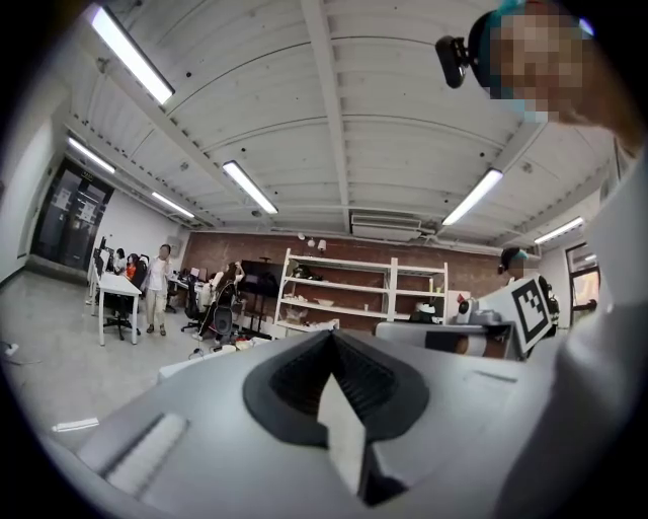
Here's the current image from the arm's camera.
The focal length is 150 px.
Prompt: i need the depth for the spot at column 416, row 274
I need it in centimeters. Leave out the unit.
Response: 282.5

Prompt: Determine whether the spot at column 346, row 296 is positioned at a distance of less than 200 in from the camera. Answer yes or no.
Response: yes

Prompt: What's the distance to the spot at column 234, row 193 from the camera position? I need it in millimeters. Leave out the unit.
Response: 2402

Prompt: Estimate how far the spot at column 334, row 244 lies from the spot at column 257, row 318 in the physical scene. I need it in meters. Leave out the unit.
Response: 2.420

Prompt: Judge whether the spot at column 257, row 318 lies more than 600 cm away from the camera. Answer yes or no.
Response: no

